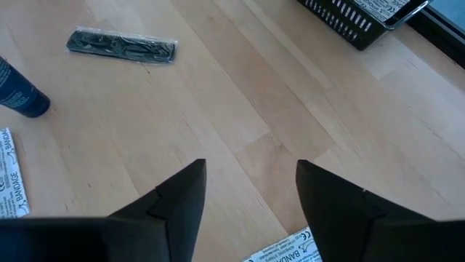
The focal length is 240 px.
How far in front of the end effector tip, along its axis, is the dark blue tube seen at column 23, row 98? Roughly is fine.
~12 cm

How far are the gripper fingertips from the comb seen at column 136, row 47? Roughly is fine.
~24 cm

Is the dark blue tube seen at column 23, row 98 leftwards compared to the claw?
yes

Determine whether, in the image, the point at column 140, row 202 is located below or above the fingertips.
below

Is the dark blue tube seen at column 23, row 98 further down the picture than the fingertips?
no

